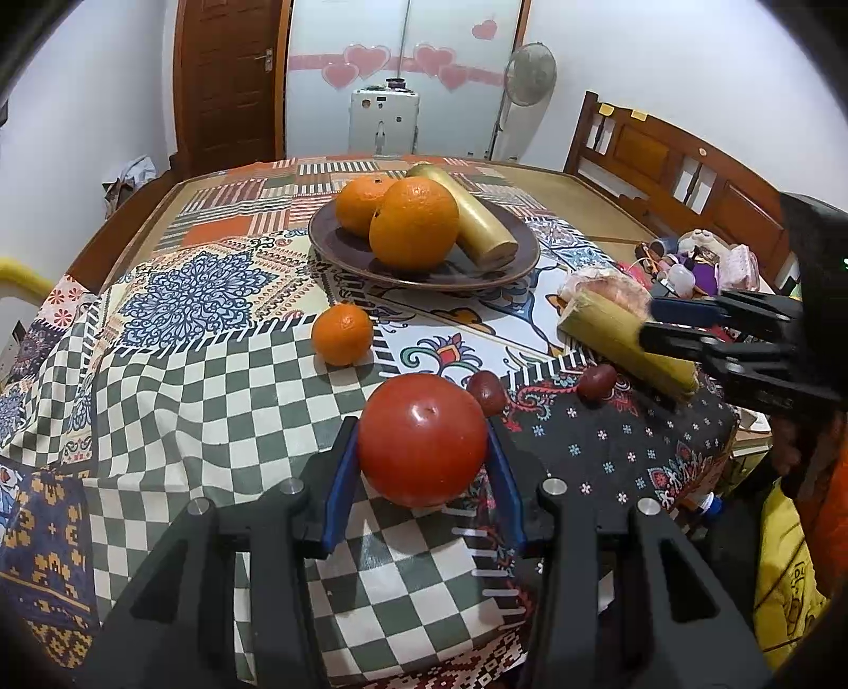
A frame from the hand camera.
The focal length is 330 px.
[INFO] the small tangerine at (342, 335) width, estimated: 3.3 centimetres
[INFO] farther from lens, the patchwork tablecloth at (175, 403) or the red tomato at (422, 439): The patchwork tablecloth
